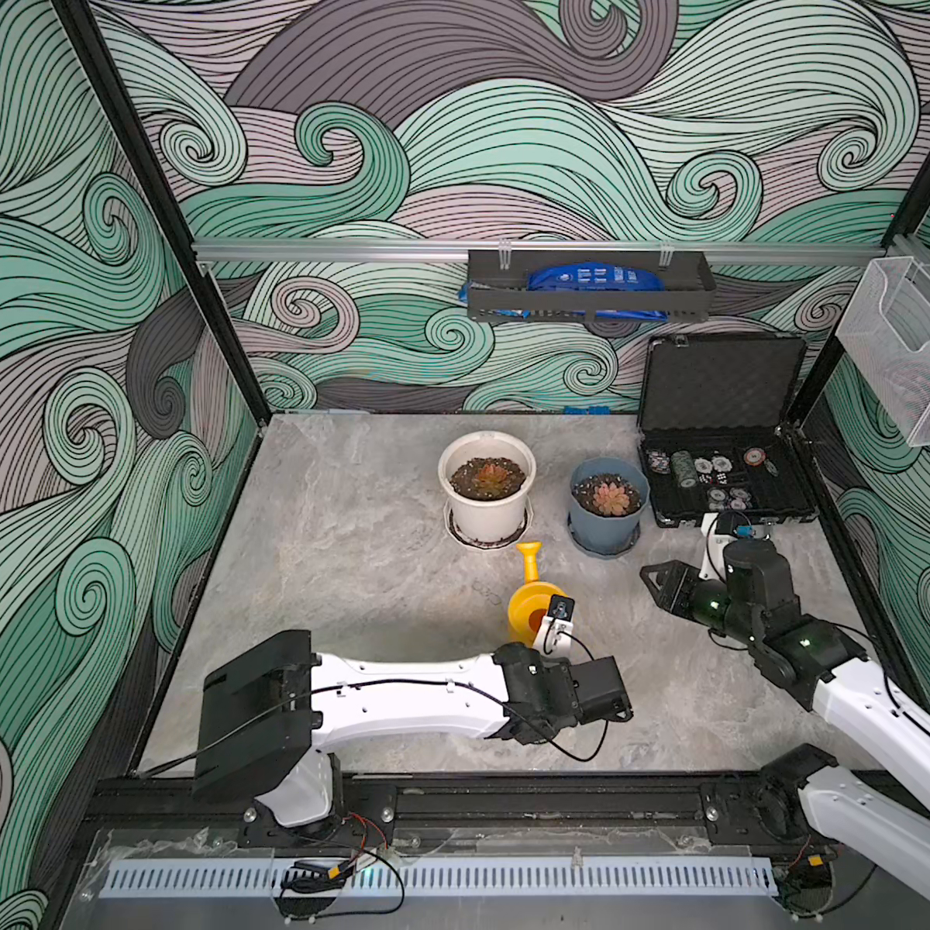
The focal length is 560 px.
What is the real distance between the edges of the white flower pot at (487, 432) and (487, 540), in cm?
19.5
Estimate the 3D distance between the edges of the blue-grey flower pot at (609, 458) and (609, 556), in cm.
17.5
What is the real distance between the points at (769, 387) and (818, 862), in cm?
76.4
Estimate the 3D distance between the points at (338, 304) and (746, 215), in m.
0.744
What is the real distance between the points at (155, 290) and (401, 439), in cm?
49.9
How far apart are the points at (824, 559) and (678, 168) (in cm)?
71.4
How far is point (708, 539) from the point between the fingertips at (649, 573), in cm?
12.2
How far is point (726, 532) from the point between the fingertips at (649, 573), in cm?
14.2
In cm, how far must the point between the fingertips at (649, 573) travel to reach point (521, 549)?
19.8
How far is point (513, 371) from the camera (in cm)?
120.1
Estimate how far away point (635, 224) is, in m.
0.951
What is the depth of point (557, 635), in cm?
68.4
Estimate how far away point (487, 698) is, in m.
0.503
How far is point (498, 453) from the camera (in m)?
1.030
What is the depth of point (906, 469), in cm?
95.1
